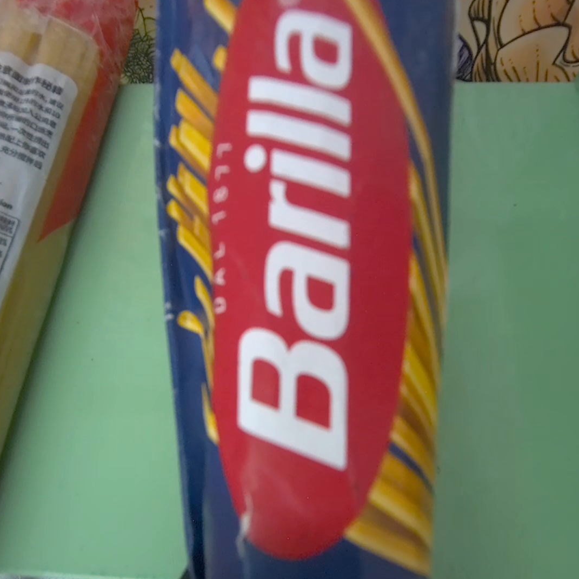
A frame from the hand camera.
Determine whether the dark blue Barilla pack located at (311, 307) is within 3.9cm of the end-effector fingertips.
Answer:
No
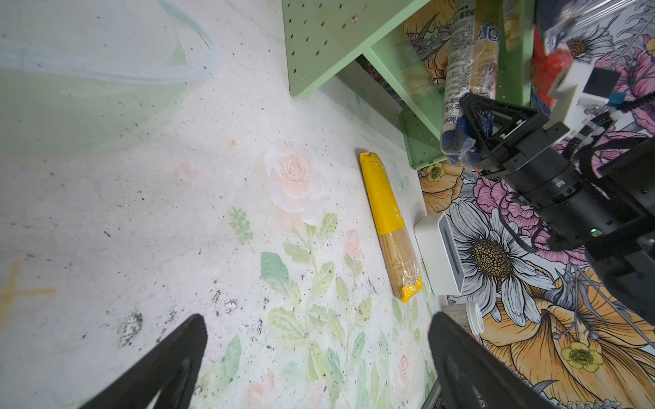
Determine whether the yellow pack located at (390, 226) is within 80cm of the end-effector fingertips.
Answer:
Yes
